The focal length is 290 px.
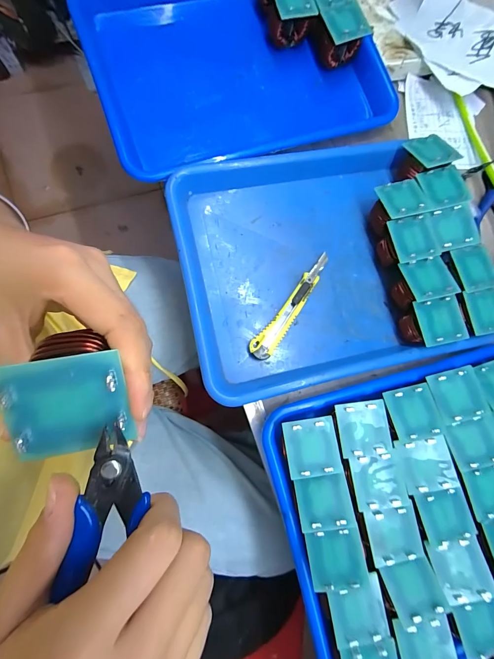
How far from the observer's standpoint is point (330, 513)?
0.803 feet

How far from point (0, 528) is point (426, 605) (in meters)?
0.322

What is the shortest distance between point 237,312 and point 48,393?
8.45 inches

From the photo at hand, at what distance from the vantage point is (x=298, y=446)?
0.255 metres

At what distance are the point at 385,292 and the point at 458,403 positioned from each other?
135 millimetres

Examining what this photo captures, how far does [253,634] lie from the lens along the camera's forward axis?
0.425 metres

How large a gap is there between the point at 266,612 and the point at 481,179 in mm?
672

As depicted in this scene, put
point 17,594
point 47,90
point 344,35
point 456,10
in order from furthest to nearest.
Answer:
point 47,90 → point 456,10 → point 344,35 → point 17,594

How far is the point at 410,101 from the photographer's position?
0.394m

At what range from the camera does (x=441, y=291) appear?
0.292 metres

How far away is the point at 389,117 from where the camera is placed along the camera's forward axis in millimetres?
353

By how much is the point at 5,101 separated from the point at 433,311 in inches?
69.61

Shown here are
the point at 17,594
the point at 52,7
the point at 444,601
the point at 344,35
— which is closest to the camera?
the point at 17,594

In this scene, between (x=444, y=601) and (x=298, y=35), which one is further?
(x=298, y=35)

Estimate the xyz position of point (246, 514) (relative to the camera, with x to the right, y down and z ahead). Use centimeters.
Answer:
(0.0, 22.7, 36.1)

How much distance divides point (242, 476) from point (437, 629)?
227 mm

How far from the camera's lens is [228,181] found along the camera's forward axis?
324 mm

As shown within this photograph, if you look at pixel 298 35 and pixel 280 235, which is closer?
pixel 280 235

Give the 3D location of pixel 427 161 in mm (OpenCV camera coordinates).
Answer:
(195, -182, 318)

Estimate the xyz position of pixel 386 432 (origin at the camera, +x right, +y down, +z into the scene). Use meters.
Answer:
(0.126, 0.093, 0.265)

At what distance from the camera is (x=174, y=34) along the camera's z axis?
1.226ft

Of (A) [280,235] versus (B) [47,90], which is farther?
(B) [47,90]

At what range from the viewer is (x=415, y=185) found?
316 millimetres
